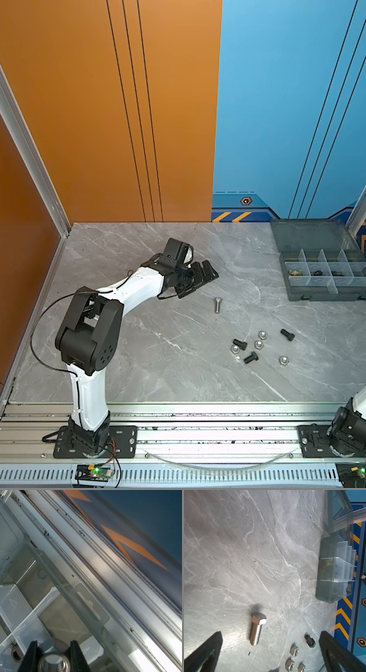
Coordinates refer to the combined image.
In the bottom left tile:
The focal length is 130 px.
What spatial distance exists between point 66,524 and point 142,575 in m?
0.142

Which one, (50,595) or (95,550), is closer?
(50,595)

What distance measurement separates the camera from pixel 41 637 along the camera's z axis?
0.546 ft

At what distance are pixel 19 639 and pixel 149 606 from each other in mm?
179

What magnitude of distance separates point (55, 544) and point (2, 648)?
16.0 cm

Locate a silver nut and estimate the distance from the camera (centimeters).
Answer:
(54, 666), 7.6 centimeters

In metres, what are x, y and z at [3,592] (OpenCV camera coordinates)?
(-0.119, 0.015, 0.156)

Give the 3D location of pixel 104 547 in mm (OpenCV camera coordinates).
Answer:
(18, -51, 218)

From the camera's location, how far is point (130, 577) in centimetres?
21.6

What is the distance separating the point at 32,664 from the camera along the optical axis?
0.205 feet

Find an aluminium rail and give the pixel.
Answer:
(104, 573)

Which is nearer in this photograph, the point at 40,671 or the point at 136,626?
the point at 40,671

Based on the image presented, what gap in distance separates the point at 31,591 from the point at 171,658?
202 millimetres

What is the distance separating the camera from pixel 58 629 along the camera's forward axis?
0.184 m

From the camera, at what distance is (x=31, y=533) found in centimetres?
20.5

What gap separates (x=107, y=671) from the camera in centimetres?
17.7

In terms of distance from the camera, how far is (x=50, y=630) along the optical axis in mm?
185

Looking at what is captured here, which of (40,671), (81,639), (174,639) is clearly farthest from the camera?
(174,639)

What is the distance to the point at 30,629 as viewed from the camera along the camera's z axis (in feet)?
0.517
